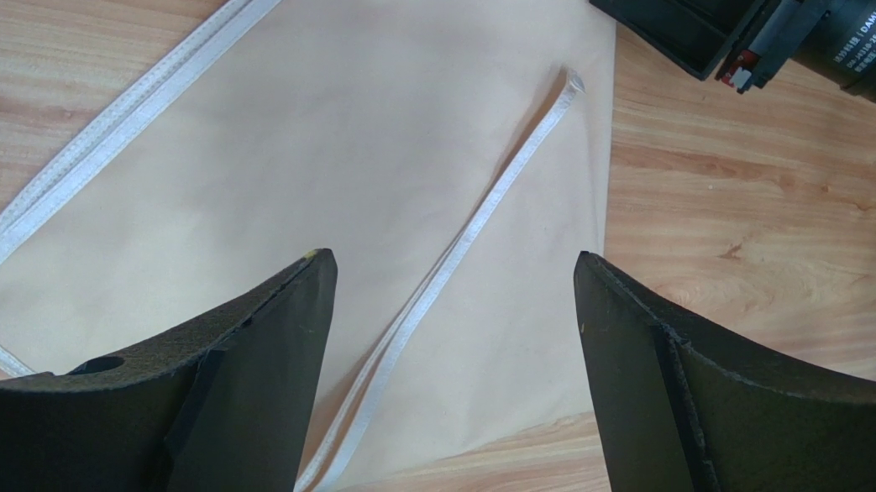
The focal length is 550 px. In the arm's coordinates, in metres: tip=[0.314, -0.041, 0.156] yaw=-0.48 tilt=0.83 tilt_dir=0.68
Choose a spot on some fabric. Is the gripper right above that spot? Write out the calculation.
Fabric: pixel (332, 144)
Where the gripper would land: (341, 195)
Gap right in the image ≈ -0.004 m
Gap up in the image ≈ 0.026 m
Image right, in the arm's axes = (cos(yaw), sin(yaw)) = (cos(-0.48), sin(-0.48)) = (0.887, -0.462)
Image up, in the arm's axes = (-sin(yaw), cos(yaw)) = (0.462, 0.887)
Move = gap right · image right + gap up · image up = -0.004 · (0.887, -0.462) + 0.026 · (0.462, 0.887) = (0.008, 0.025) m
New position = tip + move = (0.314, -0.041) + (0.008, 0.025) = (0.322, -0.016) m
Length of the move = √(0.008² + 0.025²) = 0.026 m
Lined up (within 0.02 m)? 0.026 ≥ 0.02, so no
